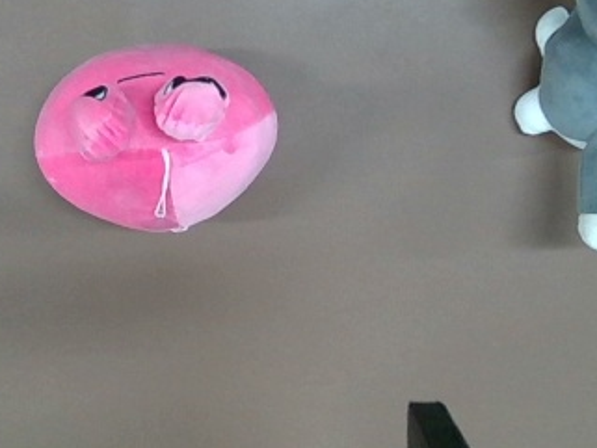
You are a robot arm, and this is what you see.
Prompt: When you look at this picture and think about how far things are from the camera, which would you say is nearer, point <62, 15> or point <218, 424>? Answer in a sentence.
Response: The closer one is point <62, 15>.

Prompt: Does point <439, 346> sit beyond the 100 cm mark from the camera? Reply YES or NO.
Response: NO.

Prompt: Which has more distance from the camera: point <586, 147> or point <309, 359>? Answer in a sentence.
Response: Point <309, 359> is the farther one.

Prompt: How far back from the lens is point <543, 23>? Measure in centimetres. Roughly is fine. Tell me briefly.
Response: Somewhere near 62 cm.

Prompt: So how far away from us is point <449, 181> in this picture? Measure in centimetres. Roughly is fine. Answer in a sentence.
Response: That's 67 cm.

